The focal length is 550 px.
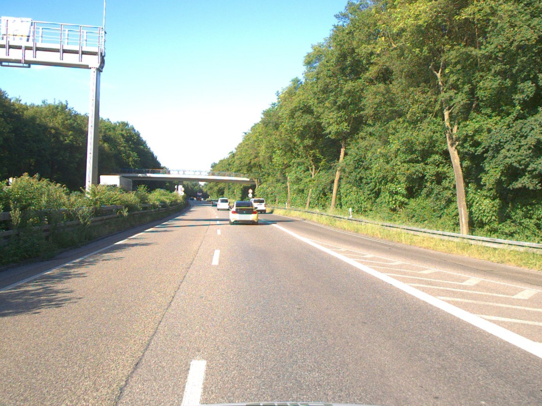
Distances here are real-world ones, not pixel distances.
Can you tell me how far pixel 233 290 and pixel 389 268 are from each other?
4.96m

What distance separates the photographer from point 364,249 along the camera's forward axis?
1931 centimetres

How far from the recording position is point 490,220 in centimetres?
2405

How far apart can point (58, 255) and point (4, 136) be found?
56.9 metres

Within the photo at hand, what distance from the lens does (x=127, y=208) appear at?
27.0 metres

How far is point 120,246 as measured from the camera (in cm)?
1776

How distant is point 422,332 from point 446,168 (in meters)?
22.5

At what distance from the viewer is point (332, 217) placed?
36.2m

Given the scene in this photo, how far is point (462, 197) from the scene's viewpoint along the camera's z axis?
24024 mm

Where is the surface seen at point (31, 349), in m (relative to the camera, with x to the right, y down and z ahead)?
(-2.44, 1.43, 5.54)

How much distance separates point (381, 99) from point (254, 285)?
22960 mm

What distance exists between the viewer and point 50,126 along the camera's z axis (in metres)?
78.0

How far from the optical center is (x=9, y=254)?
1205 cm

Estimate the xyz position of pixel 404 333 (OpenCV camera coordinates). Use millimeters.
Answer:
(1555, 1452, 6397)

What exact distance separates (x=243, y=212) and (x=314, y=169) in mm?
28339

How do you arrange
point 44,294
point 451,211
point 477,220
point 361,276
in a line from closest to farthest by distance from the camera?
point 44,294, point 361,276, point 477,220, point 451,211

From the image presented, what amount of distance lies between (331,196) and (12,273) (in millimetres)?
41263

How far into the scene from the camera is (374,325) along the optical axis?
22.1ft

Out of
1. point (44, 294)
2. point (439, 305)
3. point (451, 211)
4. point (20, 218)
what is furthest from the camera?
point (451, 211)

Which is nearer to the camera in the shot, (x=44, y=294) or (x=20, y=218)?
(x=44, y=294)

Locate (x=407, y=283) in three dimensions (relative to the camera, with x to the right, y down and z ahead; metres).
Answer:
(2.58, 1.46, 10.41)

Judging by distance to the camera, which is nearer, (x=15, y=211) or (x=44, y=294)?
(x=44, y=294)

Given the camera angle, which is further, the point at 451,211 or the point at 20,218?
the point at 451,211
